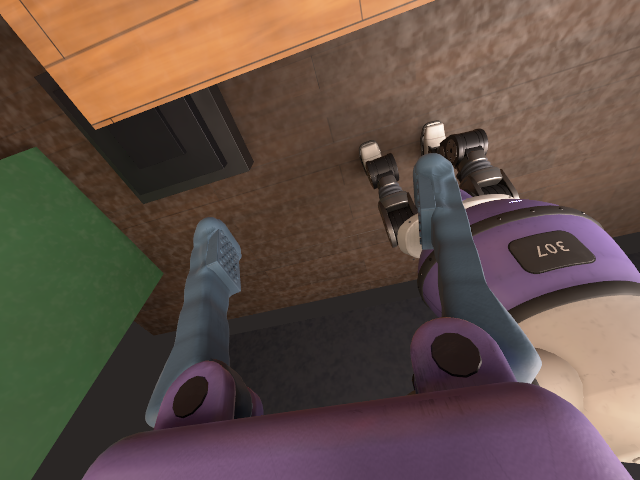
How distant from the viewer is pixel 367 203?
5.111 feet

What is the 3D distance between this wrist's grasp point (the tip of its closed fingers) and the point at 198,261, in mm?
65

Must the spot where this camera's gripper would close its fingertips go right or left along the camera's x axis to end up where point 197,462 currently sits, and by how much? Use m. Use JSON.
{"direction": "left", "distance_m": 0.019}

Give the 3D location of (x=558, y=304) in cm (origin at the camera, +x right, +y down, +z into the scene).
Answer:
(39.8, 10.8, 40.9)

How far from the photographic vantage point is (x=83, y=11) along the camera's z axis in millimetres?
435

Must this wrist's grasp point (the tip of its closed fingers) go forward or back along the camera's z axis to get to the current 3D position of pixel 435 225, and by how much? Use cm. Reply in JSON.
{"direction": "back", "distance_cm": 4.6}

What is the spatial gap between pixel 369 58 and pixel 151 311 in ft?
8.157

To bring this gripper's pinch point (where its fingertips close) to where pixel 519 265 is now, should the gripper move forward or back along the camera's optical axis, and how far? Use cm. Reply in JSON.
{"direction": "forward", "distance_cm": 32.9}

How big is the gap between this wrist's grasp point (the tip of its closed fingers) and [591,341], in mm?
498

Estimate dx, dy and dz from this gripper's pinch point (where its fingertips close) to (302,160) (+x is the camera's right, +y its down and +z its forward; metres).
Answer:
(-0.097, -0.429, 1.238)

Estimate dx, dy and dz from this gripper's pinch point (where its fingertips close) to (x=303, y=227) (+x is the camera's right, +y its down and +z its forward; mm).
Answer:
(-110, -68, 1523)

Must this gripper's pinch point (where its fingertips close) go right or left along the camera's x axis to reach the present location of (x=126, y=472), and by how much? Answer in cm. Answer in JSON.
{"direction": "left", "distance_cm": 3.2}

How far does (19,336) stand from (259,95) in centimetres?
149.9

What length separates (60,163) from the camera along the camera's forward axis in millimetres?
1342

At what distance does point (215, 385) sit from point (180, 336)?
0.028m

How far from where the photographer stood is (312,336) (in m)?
2.168

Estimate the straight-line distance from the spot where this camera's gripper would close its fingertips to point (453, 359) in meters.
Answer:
0.098

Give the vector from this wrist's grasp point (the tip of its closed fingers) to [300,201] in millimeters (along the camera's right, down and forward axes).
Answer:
(-121, -224, 1399)

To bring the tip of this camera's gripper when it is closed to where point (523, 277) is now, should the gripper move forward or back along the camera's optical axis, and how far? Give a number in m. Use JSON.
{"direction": "forward", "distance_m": 0.316}

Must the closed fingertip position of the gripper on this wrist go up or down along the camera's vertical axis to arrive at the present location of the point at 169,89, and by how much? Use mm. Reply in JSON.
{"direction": "up", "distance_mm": 297}
